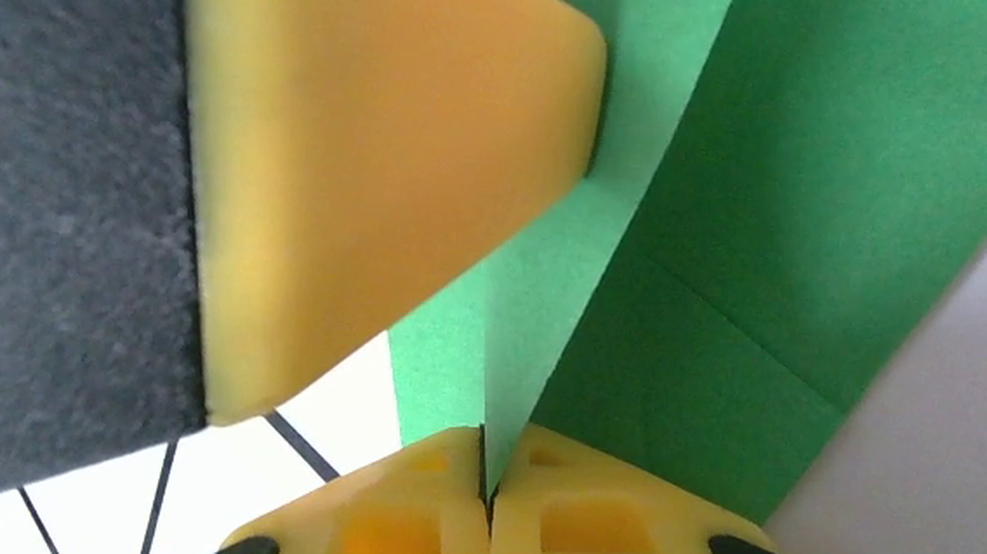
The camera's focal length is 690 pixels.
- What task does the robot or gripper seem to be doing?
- Gripping a green sheet-like item
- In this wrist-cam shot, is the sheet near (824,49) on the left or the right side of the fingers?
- right
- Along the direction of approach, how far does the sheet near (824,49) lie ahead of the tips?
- about 0.9 centimetres
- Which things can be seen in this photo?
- A folded green sheet-like item, yellow gripper fingers, a blurry yellow-orange piece beside a dark grey slab, and a white surface with dark lines.
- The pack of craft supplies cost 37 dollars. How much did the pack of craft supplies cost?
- 37 dollars
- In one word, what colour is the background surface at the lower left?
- White
